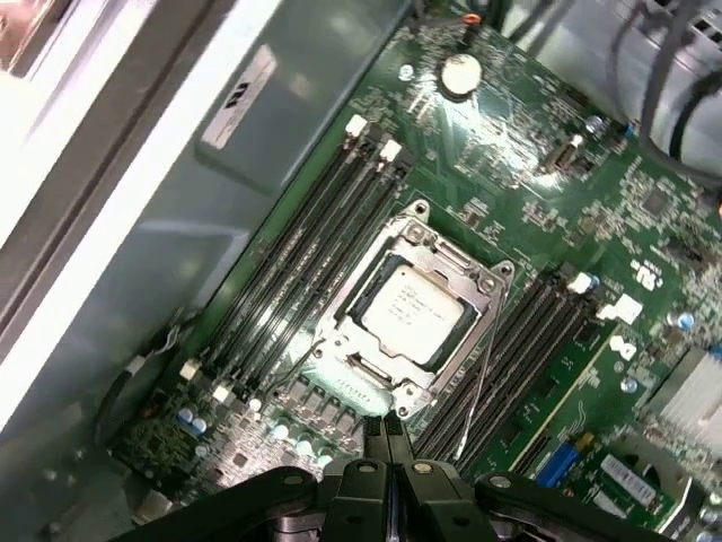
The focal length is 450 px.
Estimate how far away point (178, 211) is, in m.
0.136
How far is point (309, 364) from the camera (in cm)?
24.2
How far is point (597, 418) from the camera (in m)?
0.244
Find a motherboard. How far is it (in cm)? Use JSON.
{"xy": [477, 264], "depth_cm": 23.1}
